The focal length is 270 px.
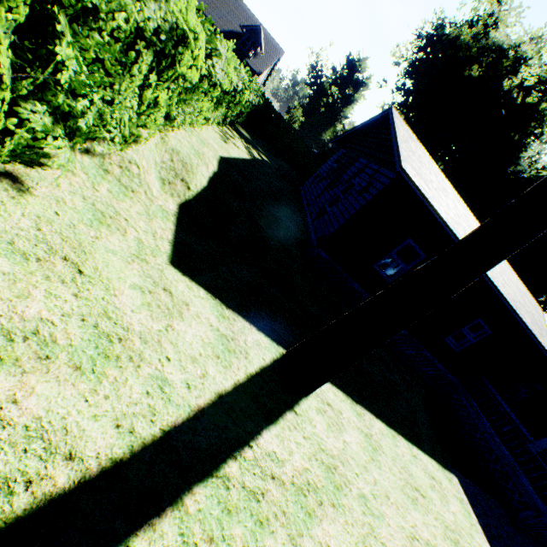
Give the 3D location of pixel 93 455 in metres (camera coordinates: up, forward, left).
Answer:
(-1.63, 2.45, 1.61)

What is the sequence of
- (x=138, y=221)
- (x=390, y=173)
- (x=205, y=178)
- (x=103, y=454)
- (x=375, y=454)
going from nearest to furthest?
(x=103, y=454)
(x=138, y=221)
(x=375, y=454)
(x=205, y=178)
(x=390, y=173)

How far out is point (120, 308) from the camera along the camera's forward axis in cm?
363

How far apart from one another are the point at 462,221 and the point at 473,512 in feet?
30.2

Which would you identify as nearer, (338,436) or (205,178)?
(338,436)

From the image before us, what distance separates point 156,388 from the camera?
328 centimetres

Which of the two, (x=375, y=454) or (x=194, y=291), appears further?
(x=375, y=454)

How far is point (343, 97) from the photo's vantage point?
63.8 m

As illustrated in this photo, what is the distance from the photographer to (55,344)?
2811mm

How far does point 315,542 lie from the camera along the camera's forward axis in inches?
136

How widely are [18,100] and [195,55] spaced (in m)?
3.16

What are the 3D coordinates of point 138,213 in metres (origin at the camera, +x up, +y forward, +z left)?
(1.16, 5.29, 2.62)

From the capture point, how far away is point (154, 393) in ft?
10.5

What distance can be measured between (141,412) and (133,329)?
3.46 ft

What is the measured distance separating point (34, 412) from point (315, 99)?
74442 mm

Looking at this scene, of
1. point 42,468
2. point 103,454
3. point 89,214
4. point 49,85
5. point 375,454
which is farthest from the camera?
point 375,454

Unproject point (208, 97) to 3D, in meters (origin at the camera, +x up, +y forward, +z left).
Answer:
(6.03, 9.39, 2.24)

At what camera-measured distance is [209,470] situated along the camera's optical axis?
310cm

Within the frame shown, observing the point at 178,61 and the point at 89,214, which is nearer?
the point at 89,214

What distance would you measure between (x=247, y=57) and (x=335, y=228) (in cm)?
3362

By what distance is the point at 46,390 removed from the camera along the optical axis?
2514 millimetres

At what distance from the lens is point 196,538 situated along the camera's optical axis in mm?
2598

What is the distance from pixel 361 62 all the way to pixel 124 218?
75.9m
